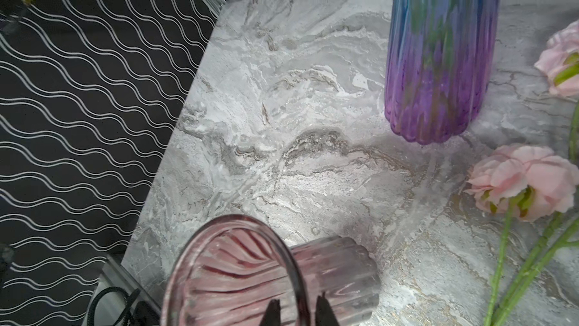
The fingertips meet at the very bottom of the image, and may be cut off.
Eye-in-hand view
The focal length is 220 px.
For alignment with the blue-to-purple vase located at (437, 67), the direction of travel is right.
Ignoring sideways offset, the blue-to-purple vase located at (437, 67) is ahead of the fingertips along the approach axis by 15.9 centimeters.
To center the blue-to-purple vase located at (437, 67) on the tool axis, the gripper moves 12.3 centimeters right and 9.3 centimeters up.
